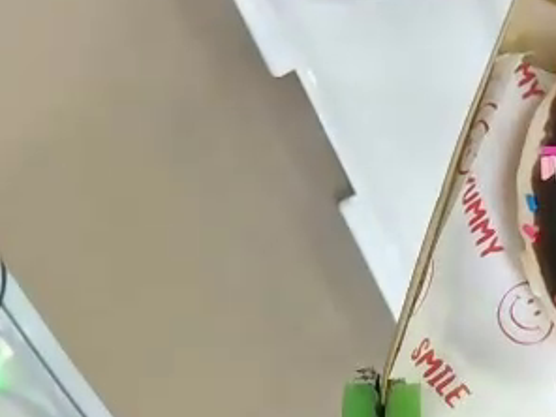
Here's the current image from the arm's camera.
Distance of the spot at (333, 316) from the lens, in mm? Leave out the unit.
526
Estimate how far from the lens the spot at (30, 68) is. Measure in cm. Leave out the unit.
45.0
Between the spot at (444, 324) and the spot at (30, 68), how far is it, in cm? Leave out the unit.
37.6
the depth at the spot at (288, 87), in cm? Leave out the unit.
47.2
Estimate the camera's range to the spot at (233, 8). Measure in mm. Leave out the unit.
452
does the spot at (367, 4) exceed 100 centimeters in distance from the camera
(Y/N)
N
